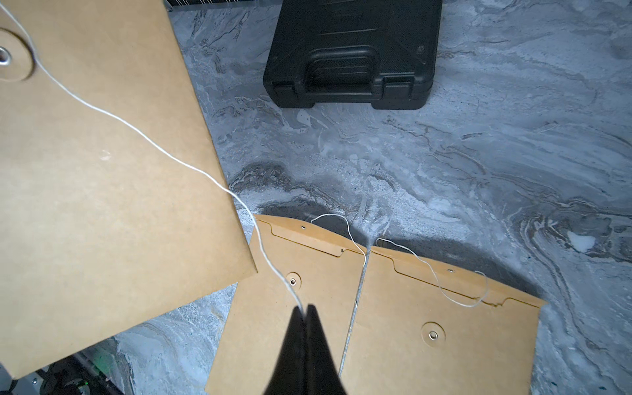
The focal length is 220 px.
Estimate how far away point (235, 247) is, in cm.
16.0
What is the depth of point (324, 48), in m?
0.310
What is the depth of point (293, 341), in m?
0.072
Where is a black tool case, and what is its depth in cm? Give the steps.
Location: (354, 51)
Opposite edges: (269, 52), (435, 54)
Apparent span = √((435 - 269)² + (54 - 52)²) = 166 px
Actual span ≈ 22.8 cm
Depth = focal length · actual span / apparent span = 220 · 22.8 / 166 = 30.2 cm
